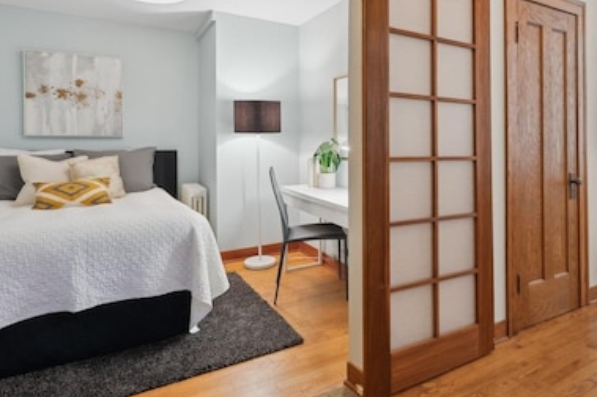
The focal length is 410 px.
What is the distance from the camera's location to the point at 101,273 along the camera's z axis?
8.31 ft

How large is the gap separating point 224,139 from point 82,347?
2.39 metres

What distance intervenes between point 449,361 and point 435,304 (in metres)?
0.32

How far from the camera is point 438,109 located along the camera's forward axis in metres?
1.99

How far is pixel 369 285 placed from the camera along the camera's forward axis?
1.89 metres

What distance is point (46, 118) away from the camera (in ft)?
14.6

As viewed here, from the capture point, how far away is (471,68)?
81.3 inches

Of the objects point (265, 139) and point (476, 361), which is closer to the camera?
point (476, 361)

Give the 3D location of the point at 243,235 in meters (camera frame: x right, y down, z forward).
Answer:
(-0.56, 0.37, 4.68)

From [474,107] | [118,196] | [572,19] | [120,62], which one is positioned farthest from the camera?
[120,62]

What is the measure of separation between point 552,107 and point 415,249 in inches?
57.4

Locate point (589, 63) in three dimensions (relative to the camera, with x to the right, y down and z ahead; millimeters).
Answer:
(2125, -976, 2595)

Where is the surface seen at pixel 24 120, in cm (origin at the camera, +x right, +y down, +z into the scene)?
(-267, -82, 439)

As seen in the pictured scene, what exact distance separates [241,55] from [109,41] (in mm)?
1454

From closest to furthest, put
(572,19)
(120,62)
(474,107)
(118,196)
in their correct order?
(474,107) < (572,19) < (118,196) < (120,62)

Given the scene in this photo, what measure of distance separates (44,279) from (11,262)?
175 mm

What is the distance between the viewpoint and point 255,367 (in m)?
2.41

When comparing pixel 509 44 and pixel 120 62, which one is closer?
pixel 509 44

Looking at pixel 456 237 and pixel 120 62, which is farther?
pixel 120 62

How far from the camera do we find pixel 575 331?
242 cm

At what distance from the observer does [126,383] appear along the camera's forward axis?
2346 mm

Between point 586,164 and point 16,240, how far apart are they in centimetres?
358

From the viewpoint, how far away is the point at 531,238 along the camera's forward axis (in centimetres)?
245
